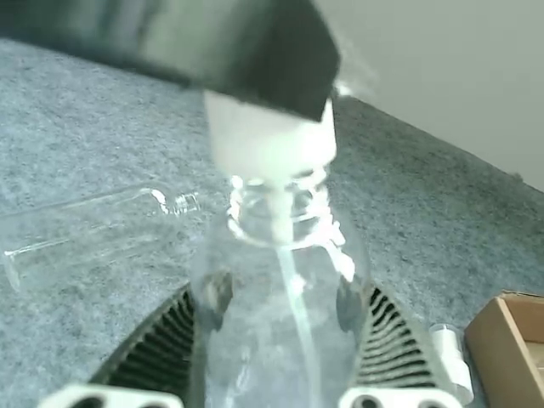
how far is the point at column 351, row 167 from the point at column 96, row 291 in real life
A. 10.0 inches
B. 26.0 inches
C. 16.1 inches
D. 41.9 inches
A. 10.0 inches

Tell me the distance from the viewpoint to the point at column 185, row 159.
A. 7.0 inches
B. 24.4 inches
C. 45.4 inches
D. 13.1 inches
D. 13.1 inches

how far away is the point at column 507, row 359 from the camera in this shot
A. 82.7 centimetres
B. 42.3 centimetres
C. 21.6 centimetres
C. 21.6 centimetres

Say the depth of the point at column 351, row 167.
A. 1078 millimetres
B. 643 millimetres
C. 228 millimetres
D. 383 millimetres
D. 383 millimetres

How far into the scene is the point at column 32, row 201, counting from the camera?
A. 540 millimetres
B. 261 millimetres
B. 261 millimetres

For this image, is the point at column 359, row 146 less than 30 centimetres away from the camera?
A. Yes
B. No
B. No

